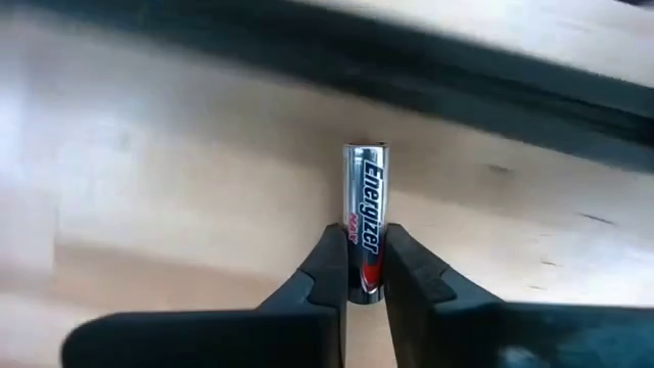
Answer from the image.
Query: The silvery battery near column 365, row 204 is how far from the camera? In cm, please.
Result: 8.5cm
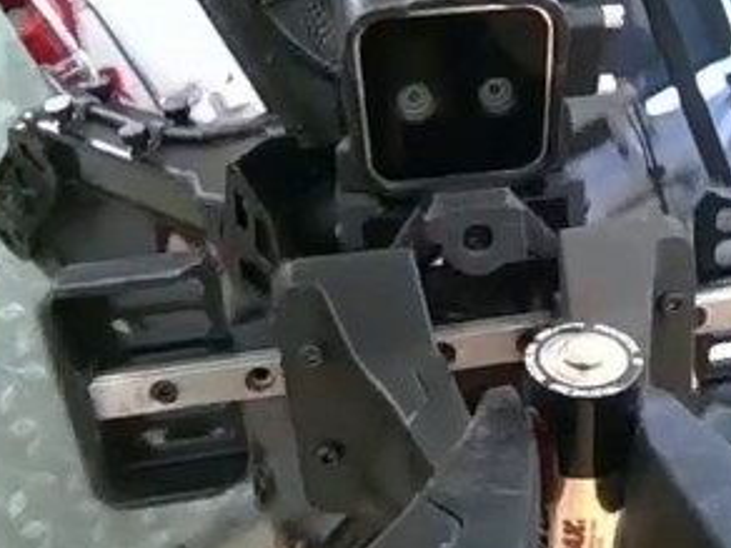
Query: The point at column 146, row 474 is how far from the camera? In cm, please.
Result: 20.0cm
